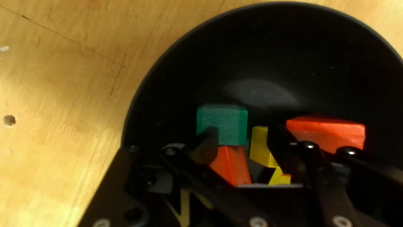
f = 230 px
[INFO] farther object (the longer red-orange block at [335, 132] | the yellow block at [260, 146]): yellow block
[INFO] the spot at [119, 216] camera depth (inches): 3
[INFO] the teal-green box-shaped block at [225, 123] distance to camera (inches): 6
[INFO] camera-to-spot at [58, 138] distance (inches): 7
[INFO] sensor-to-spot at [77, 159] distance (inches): 8
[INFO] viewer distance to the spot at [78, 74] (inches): 7
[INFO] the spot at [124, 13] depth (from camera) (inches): 7
